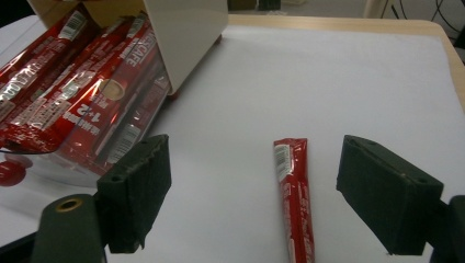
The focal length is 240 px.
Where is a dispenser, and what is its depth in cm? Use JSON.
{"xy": [186, 37], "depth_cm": 22.9}
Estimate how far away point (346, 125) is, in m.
0.204
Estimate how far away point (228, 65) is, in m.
0.286
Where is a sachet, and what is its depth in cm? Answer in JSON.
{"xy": [294, 192], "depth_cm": 14.9}
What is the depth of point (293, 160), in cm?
16.9
